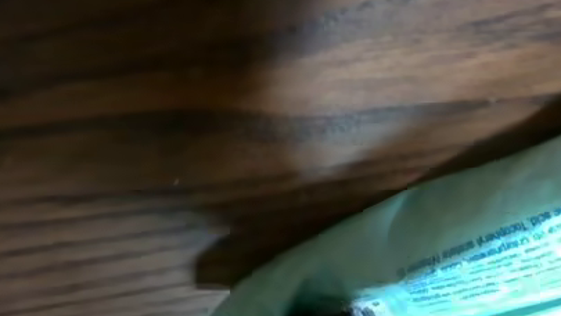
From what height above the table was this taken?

6.5 cm.

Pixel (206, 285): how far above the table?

0.0 cm.

